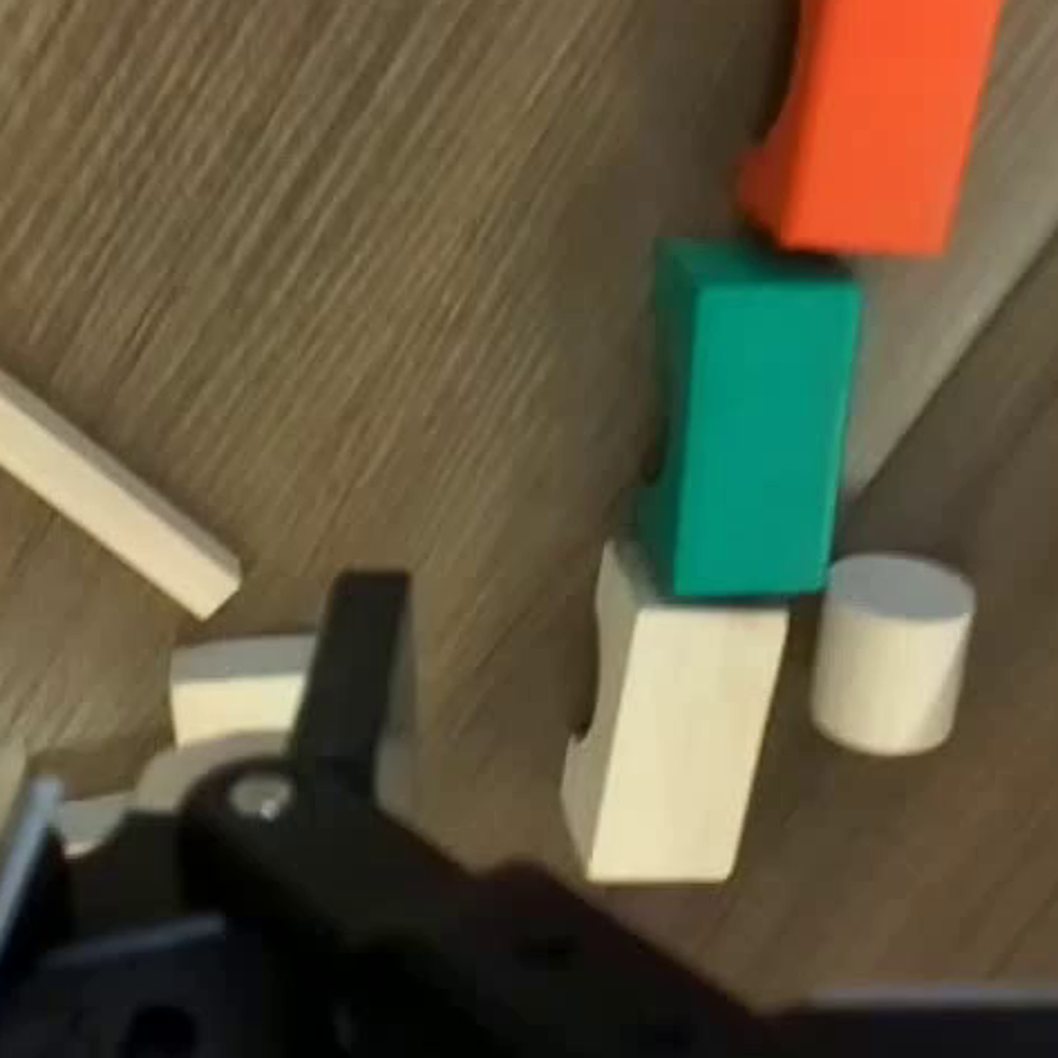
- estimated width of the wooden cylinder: 3.0 cm.
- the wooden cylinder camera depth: 32.1 cm.
